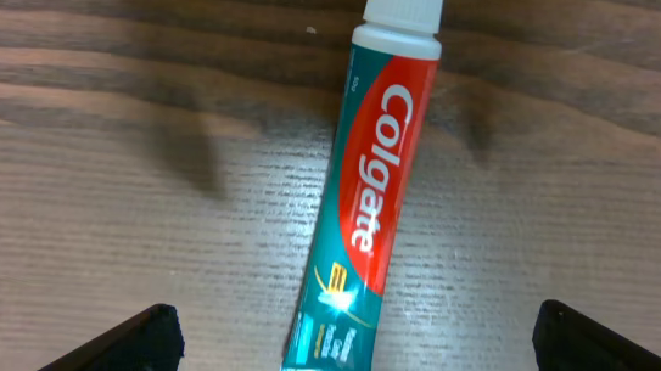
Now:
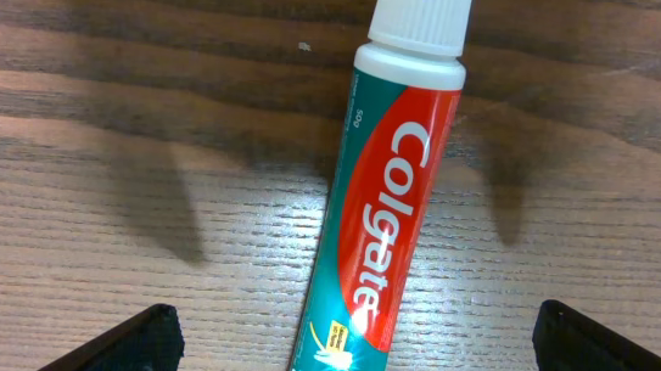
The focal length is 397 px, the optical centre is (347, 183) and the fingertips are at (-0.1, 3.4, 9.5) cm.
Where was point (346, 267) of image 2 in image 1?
[345, 212]
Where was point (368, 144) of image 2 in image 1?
[362, 104]
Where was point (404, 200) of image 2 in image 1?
[393, 151]
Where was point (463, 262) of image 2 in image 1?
[446, 219]
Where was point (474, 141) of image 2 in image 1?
[453, 110]
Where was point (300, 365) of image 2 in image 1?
[305, 308]
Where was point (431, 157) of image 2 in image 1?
[414, 115]
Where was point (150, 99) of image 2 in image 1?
[182, 74]
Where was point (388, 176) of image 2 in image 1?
[379, 131]
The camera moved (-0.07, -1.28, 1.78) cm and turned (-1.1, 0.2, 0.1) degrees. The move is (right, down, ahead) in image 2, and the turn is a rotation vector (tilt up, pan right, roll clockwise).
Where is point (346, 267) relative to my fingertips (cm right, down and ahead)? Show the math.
Match in image 1: (345, 212)
Lens distortion: small
Without the rotation = (345, 212) rotated by (1.1, -0.2, -0.1) degrees = (344, 204)
Shift in y = 204 - 267 = -63 px
Pixels from centre = 204 - 183 = 21 px
Depth = (focal length · move down - pixels from centre · move ahead) / shift = (397 · (-1.28) - 21 · 1.78) / (-63) = (-508.16 - 37.38) / (-63) = -545.54 / (-63) = 8.7 cm
Right of the camera = (x - centre x) · depth / focal length = (346 - 347) · 8.7 / 397 = 0.0 cm
Down from the camera = (y - centre y) · depth / focal length = (267 - 183) · 8.7 / 397 = 1.8 cm
From the fingertips = (right, down, depth) - fingertips = (0.0, 1.8, 8.7) - (-0.1, 3.4, 9.5) = (0.1, -1.6, -0.8) cm
Is that point where the fingertips would close? maybe
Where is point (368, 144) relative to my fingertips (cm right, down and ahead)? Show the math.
Match in image 1: (362, 104)
Lens distortion: small
Without the rotation = (362, 104) rotated by (1.1, -0.2, -0.1) degrees = (361, 96)
Shift in y = 96 - 144 = -48 px
Pixels from centre = 96 - 183 = -87 px
Depth = (focal length · move down - pixels from centre · move ahead) / shift = (397 · (-1.28) - (-87) · 1.78) / (-48) = (-508.16 - (-154.86)) / (-48) = -353.3 / (-48) = 7.4 cm
Right of the camera = (x - centre x) · depth / focal length = (368 - 347) · 7.4 / 397 = 0.4 cm
Down from the camera = (y - centre y) · depth / focal length = (144 - 183) · 7.4 / 397 = -0.7 cm
From the fingertips = (right, down, depth) - fingertips = (0.4, -0.7, 7.4) - (-0.1, 3.4, 9.5) = (0.5, -4.1, -2.1) cm
Is that point where the fingertips would close? no
